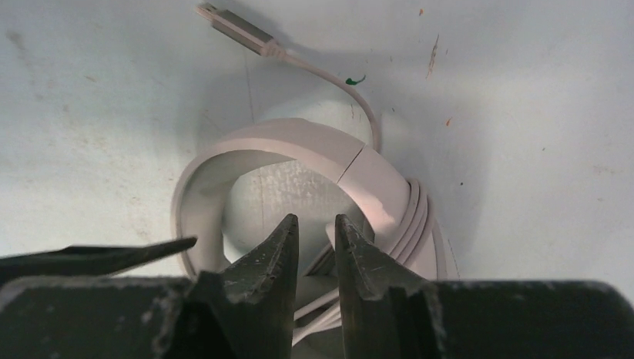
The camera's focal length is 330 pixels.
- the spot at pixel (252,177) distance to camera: 25 centimeters
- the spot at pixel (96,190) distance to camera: 28 centimeters
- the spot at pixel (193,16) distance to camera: 20 centimeters
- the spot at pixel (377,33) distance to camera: 19 centimeters
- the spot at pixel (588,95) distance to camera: 18 centimeters
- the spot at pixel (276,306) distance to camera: 9 centimeters
